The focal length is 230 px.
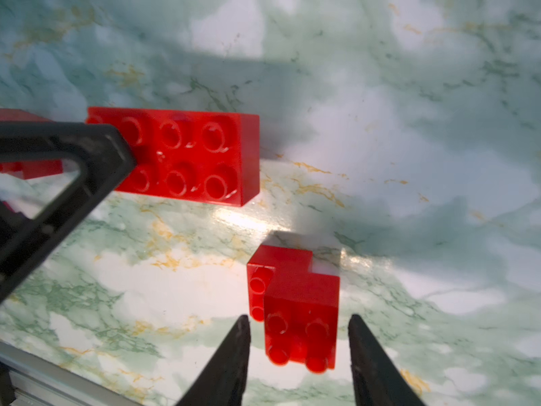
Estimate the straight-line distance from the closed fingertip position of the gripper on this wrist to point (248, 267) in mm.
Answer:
36

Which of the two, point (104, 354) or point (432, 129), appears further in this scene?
point (104, 354)

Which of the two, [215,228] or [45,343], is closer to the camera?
[215,228]

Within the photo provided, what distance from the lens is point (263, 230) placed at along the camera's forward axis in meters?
0.131

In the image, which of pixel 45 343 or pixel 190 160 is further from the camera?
pixel 45 343

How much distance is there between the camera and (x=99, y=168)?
0.084 m

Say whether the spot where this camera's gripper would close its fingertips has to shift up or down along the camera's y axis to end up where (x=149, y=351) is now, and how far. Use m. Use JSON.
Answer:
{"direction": "down", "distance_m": 0.059}

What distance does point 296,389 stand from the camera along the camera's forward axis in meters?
0.158

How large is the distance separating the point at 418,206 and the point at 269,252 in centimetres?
7.8

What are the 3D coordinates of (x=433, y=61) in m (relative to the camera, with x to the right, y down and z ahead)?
(0.067, -0.054, 0.086)

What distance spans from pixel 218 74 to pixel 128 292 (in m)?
0.155

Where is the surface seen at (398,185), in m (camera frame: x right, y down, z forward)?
(0.062, -0.008, 0.103)

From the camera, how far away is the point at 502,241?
0.096m

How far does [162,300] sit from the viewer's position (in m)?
0.169

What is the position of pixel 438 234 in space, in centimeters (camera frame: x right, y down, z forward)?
(8.2, 1.5, 10.3)

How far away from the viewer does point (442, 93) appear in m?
0.088

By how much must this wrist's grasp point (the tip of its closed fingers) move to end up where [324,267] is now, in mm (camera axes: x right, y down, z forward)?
(20, -15, 31)

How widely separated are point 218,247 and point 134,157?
0.227 ft

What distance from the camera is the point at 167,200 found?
14.3 cm

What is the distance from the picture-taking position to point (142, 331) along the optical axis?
18.4 centimetres

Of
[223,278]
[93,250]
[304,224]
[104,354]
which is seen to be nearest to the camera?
[304,224]

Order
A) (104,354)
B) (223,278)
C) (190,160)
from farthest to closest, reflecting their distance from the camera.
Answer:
1. (104,354)
2. (223,278)
3. (190,160)

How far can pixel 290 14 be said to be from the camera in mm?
97

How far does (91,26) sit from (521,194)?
0.223 meters

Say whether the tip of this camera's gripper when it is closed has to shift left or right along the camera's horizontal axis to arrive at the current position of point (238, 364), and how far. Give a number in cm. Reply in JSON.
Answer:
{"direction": "left", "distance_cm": 2.1}

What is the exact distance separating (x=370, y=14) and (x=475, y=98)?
0.178 feet

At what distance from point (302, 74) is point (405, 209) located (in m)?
0.078
